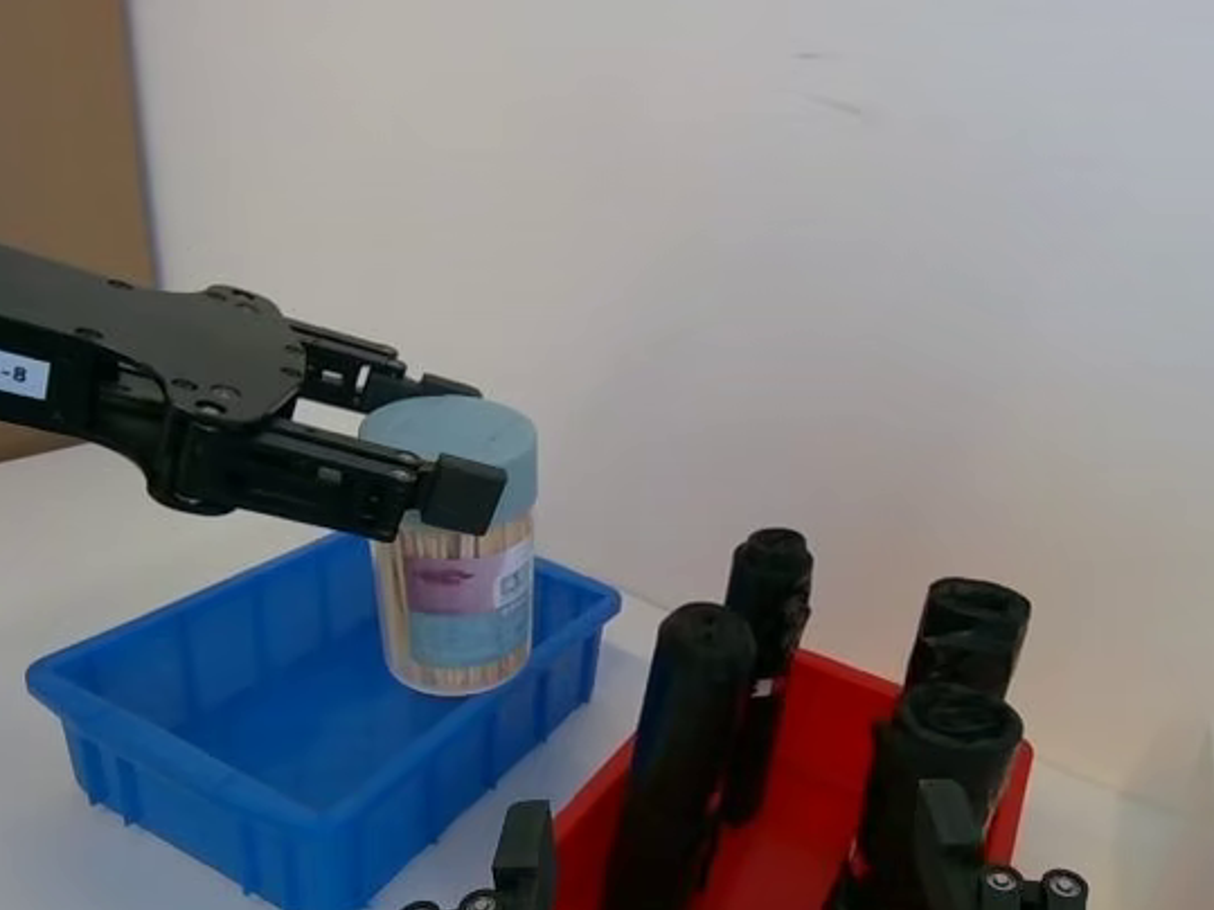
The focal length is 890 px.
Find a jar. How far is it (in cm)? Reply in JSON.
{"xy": [456, 591], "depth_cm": 25.6}
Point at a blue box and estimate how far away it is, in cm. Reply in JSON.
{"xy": [239, 721], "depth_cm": 48.3}
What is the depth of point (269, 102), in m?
0.664
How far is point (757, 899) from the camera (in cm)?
43.6
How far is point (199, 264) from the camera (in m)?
0.757
